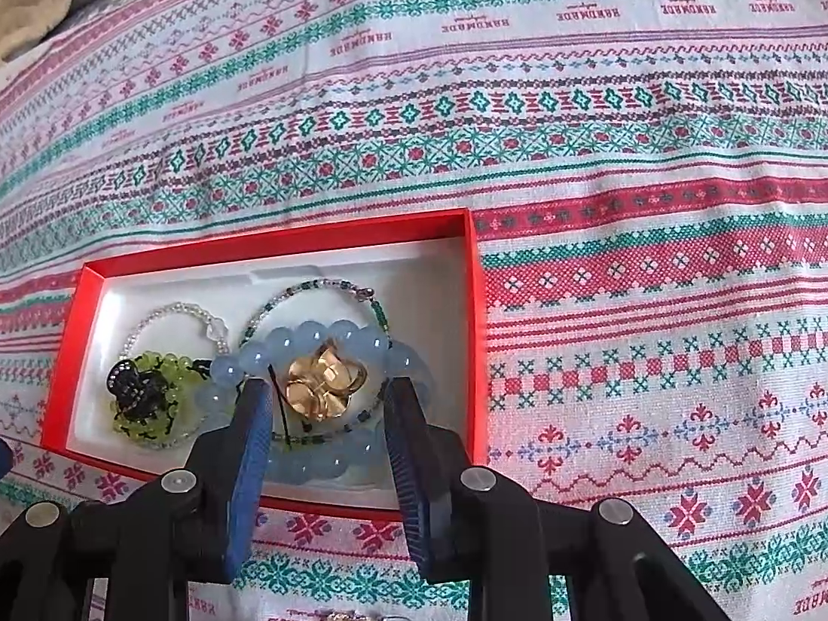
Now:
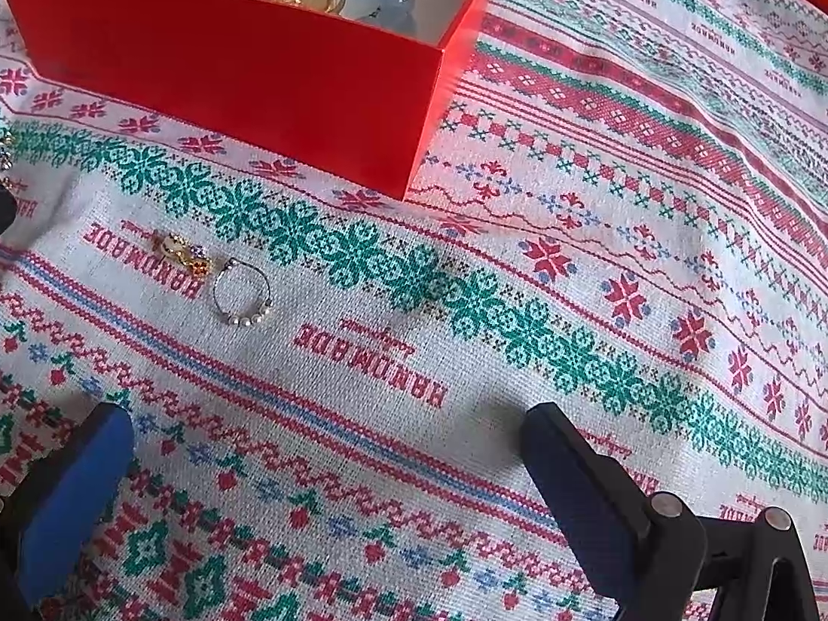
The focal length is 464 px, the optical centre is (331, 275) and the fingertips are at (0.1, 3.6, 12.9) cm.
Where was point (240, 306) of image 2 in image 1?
out of view
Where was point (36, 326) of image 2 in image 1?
out of view
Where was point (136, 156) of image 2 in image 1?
[269, 569]
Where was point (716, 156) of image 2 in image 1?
[756, 239]
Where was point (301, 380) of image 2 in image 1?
out of view
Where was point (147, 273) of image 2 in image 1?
out of view
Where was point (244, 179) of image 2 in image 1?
[359, 565]
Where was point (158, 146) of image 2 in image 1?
[279, 551]
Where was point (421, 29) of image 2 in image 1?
[442, 384]
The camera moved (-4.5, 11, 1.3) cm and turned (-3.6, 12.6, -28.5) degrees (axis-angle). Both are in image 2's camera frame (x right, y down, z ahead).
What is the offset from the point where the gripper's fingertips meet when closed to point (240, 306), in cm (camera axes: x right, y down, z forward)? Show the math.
Same point in image 1: out of view, so can't triangulate
Depth by eye: about 12.2 cm
Right of the camera = (x - centre x) * depth / focal length = (240 - 331) * 12.2 / 464 = -2.4 cm
Down from the camera = (y - centre y) * depth / focal length = (306 - 275) * 12.2 / 464 = 0.8 cm
From the fingertips = (right, down, depth) - fingertips = (-2.4, 0.8, 12.2) - (0.1, 3.6, 12.9) = (-2.5, -2.8, -0.7) cm
Would the fingertips close on that exact spot? no
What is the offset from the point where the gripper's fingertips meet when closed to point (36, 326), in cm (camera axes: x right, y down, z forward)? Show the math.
Same point in image 1: out of view, so can't triangulate
Depth by eye: about 11.4 cm
Right of the camera: about -8.5 cm
Down from the camera: about 1.5 cm
From the fingertips = (right, down, depth) - fingertips = (-8.5, 1.5, 11.4) - (0.1, 3.6, 12.9) = (-8.6, -2.1, -1.5) cm
Would the fingertips close on that exact spot? no
